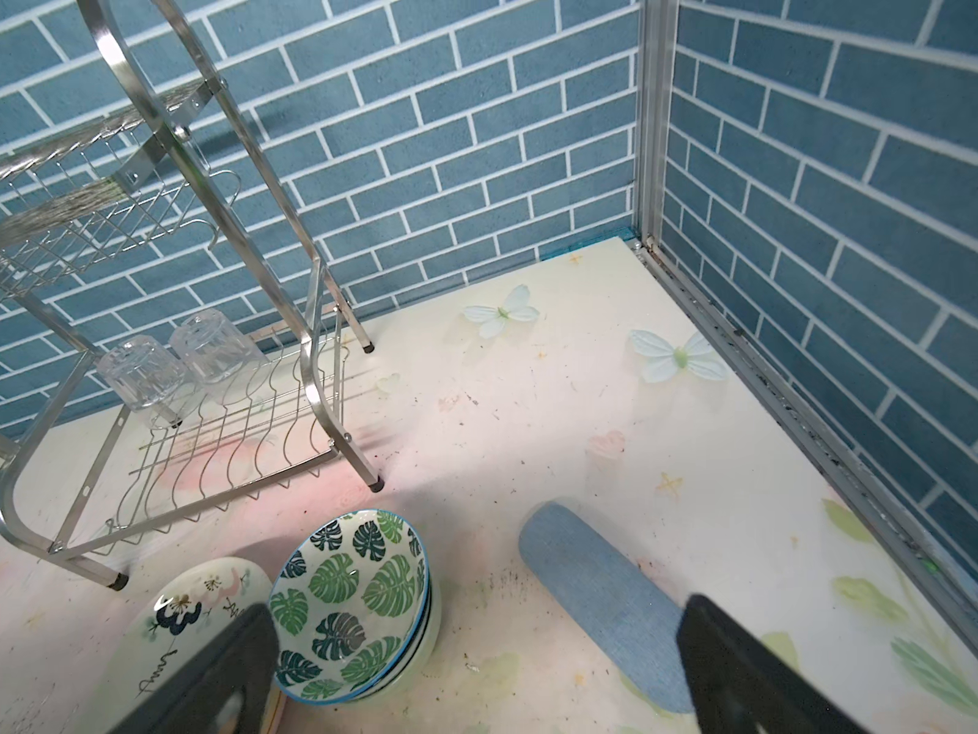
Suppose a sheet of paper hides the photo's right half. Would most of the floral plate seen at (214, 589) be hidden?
No.
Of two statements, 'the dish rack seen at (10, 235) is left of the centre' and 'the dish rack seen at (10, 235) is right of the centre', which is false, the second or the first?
The second.
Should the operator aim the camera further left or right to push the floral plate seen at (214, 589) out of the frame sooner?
Right.
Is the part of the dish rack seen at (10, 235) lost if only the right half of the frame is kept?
Yes.
